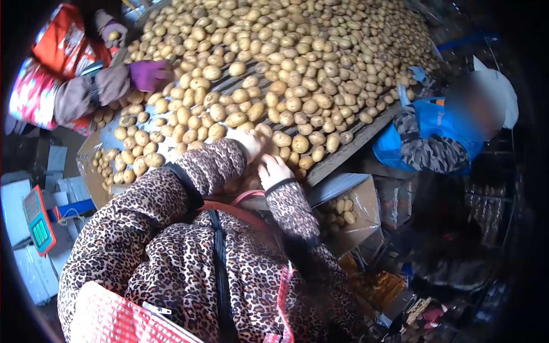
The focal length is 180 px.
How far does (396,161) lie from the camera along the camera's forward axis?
2.236 ft

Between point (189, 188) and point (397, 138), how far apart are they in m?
0.78

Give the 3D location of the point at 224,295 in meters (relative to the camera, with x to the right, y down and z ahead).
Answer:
(-0.047, 0.125, 0.145)

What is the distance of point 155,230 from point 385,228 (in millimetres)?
1245

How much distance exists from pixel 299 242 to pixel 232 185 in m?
0.24

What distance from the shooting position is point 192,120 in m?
0.44

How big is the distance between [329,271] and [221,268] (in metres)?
0.23

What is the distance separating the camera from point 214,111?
456mm

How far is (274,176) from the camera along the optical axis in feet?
1.33

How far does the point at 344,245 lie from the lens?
0.59 meters

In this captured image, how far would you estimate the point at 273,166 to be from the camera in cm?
40.8

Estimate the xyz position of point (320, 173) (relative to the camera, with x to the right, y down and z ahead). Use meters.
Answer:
(0.151, 0.000, 0.511)

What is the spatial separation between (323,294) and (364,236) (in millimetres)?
484

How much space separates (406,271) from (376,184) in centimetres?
65.2

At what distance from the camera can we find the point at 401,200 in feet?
2.96

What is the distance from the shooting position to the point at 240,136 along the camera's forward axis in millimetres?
396

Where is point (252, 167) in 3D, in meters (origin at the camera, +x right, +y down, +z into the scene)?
(-0.048, -0.016, 0.476)

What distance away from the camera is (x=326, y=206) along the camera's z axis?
0.68 metres
